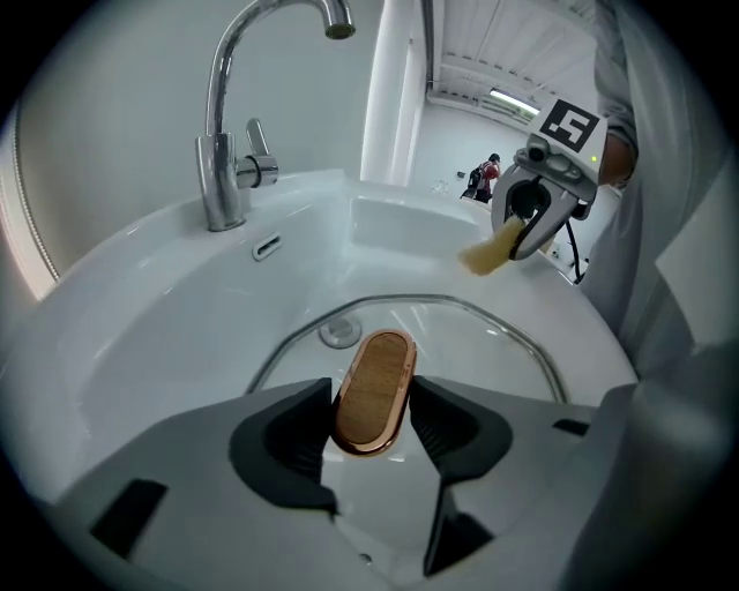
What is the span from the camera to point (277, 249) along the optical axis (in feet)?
0.665

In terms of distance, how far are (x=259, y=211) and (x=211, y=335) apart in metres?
0.184

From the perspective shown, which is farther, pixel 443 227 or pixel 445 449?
pixel 443 227

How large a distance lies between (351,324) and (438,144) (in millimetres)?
4395

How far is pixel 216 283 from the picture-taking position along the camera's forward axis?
12.8 cm

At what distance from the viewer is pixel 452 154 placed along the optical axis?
2911mm

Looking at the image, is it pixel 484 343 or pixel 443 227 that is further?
pixel 443 227

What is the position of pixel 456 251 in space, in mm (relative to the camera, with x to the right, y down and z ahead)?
(223, -112, 410)

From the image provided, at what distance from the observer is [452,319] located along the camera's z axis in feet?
0.978

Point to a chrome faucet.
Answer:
(224, 151)

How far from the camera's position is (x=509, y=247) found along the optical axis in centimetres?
15.3

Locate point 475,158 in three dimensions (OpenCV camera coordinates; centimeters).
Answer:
(229.1, -296.4, 284.5)

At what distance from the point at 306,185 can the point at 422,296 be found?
0.359 m

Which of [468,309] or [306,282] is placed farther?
[468,309]

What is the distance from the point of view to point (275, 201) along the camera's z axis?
0.838 ft

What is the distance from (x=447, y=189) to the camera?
3.380 meters

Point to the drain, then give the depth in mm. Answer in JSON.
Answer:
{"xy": [337, 334], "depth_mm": 252}

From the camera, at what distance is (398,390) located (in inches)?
3.33

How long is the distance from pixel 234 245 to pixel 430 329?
0.959 ft
